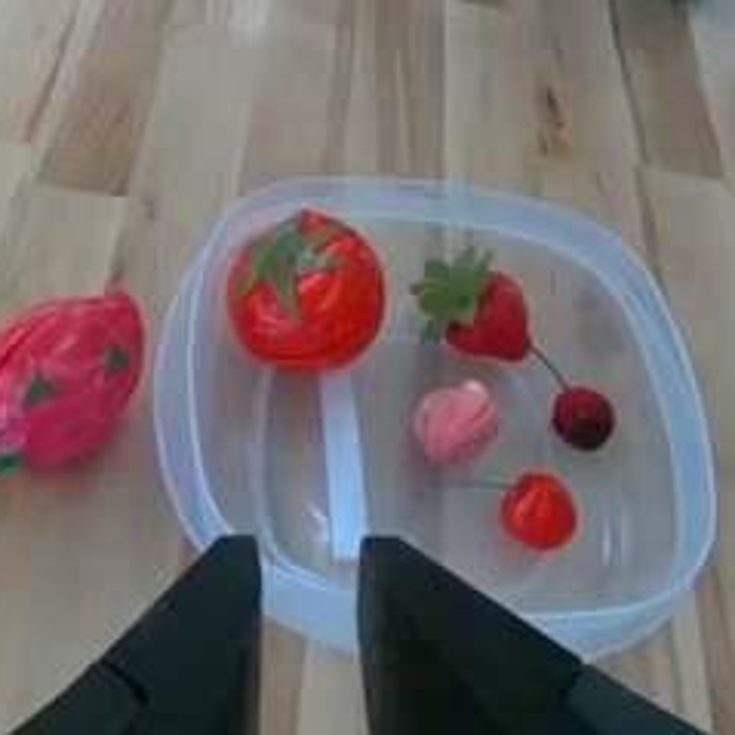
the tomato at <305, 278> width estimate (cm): 4.7
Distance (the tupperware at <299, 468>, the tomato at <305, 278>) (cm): 7.2
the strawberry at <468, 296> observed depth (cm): 35.0
